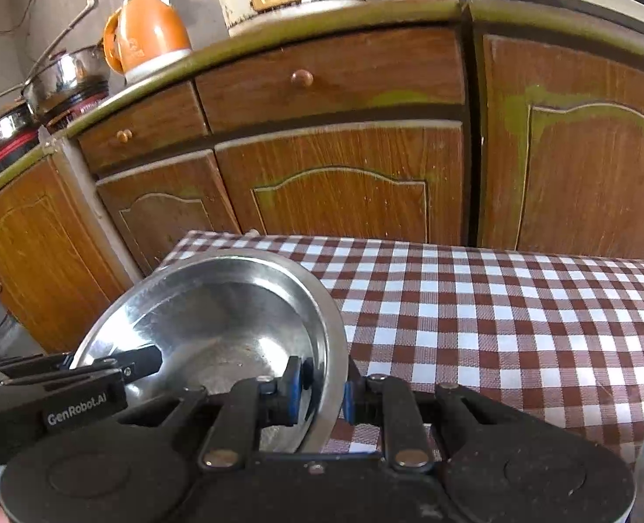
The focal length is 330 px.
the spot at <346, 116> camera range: 391 millimetres
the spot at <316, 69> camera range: 355 millimetres
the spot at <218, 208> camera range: 540 millimetres
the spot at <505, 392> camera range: 173 millimetres
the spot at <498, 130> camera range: 322 millimetres
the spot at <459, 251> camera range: 312 millimetres
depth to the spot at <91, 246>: 662 millimetres
